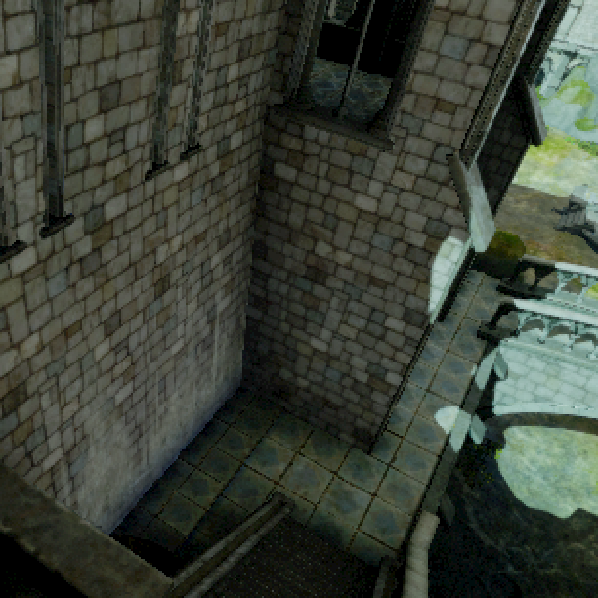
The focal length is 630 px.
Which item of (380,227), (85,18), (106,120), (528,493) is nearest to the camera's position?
(85,18)

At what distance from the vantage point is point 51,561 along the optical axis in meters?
6.54

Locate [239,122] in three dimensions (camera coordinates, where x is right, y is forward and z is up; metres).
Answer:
(-1.19, 11.65, 3.23)

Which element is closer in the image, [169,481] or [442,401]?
[169,481]

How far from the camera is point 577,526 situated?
23685mm

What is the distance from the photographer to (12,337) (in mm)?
7585

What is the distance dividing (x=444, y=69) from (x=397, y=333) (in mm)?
5228

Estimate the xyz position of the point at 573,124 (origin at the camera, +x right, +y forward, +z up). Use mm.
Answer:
(19124, 50561, 12514)

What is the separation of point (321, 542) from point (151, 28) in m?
10.1

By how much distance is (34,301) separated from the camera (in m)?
7.79

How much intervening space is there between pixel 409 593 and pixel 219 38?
8.77 m

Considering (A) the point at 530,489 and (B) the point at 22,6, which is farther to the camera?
(A) the point at 530,489

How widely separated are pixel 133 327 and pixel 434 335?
39.4ft

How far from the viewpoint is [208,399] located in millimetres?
14591

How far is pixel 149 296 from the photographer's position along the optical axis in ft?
34.6

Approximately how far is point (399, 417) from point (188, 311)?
7238mm

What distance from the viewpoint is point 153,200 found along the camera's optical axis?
384 inches

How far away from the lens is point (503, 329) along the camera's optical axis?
2081 centimetres

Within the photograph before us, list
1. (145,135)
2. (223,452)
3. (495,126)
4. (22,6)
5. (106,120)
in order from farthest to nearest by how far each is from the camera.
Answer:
1. (495,126)
2. (223,452)
3. (145,135)
4. (106,120)
5. (22,6)

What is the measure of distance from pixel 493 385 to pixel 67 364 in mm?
15737

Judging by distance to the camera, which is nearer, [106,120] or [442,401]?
[106,120]

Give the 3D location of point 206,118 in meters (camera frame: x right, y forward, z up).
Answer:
(-1.62, 10.40, 2.98)

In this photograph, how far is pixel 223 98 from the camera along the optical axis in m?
10.7
